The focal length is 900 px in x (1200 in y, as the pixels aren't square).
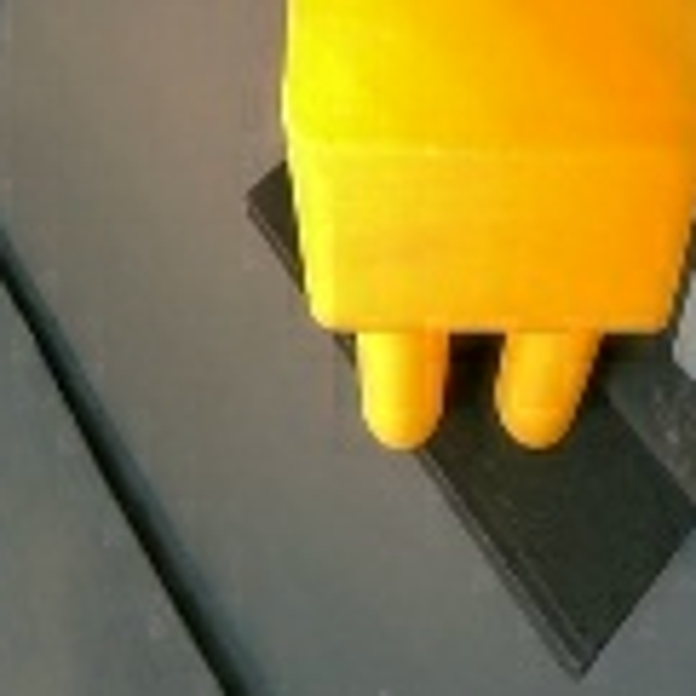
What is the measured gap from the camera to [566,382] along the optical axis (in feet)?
0.572

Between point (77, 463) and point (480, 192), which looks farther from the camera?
point (77, 463)

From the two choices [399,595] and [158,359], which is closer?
[399,595]

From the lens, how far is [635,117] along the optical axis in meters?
0.113

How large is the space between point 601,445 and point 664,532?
0.020m

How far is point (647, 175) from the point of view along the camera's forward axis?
4.56 inches

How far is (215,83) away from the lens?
28.8 cm

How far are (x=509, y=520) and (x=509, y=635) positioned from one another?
0.052 meters

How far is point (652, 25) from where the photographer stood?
117 mm

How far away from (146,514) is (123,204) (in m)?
0.083

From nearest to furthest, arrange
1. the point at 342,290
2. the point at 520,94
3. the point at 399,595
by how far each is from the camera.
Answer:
the point at 520,94 → the point at 342,290 → the point at 399,595

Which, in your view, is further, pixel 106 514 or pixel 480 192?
pixel 106 514

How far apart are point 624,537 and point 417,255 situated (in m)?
0.093

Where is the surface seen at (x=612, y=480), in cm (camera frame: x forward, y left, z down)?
(20.1, -6.0, 2.3)

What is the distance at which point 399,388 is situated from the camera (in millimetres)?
180

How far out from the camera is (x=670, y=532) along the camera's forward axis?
196 millimetres

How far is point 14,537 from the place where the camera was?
1.073 ft

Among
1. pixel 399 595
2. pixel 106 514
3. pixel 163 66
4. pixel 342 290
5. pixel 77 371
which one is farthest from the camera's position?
pixel 77 371

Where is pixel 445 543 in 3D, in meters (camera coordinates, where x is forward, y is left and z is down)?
(0.251, -0.028, 0.041)

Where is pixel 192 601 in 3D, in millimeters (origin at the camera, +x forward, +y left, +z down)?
(321, 52, 65)

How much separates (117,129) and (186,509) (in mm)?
101

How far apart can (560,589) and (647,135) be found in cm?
10.0

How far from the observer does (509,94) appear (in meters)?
0.115
